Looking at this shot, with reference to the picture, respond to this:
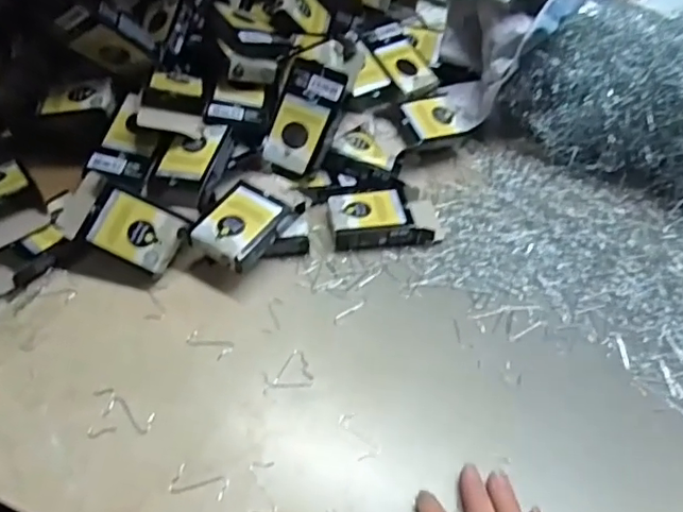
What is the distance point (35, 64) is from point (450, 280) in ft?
1.388

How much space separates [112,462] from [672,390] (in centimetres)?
39.4

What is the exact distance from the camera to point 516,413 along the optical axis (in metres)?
0.417

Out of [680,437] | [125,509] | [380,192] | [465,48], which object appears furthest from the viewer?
[465,48]

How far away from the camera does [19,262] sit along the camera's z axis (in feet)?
1.603

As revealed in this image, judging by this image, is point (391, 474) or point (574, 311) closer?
point (391, 474)

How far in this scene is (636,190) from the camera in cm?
59.3

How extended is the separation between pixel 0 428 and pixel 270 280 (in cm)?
21.5

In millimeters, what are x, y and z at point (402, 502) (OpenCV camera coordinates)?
(38, 153, 370)

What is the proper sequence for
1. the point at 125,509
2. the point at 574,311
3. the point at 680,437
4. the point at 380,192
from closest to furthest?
the point at 125,509 < the point at 680,437 < the point at 574,311 < the point at 380,192

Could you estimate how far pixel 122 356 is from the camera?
0.436 m

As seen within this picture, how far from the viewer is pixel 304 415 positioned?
410 mm

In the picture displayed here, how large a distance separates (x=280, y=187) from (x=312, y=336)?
5.95 inches

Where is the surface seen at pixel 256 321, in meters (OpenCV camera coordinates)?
(-0.066, 0.051, 0.465)

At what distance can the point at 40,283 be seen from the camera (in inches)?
19.11

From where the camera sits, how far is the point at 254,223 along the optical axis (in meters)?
0.484

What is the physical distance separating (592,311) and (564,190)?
15.4 centimetres

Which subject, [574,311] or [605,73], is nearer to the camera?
[574,311]

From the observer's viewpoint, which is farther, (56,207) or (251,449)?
(56,207)

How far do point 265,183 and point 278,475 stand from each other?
0.853ft

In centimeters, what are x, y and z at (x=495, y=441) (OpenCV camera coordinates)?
(10.4, 12.5, 40.0)

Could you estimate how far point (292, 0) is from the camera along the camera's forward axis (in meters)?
0.622

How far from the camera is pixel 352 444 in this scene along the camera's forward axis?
0.398 metres
